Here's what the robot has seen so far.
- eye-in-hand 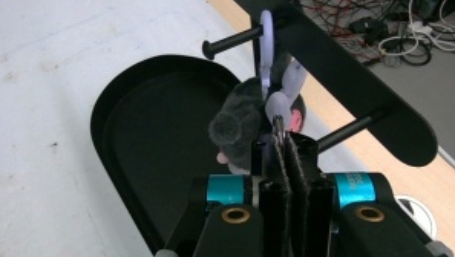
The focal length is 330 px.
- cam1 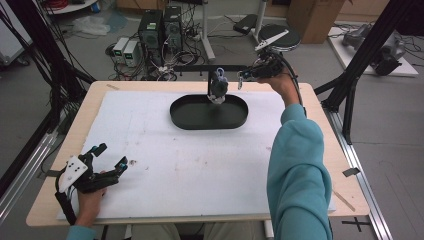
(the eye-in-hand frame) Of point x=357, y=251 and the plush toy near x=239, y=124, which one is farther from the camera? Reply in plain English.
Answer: That's the plush toy near x=239, y=124.
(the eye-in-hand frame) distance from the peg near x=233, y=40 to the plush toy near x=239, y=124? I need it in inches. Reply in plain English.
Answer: Roughly 1.7in.
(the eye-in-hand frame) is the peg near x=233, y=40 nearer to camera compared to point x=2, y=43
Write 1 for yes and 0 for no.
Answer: 1
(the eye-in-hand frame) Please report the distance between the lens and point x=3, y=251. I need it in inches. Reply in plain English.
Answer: Point x=3, y=251 sits about 11.7in away.
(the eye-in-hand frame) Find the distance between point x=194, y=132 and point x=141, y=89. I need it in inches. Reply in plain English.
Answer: I get 3.3in.
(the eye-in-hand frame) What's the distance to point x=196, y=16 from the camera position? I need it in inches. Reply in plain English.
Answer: The depth is 17.8in.
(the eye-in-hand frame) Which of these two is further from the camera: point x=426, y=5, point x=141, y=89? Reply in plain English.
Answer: It would be point x=426, y=5.
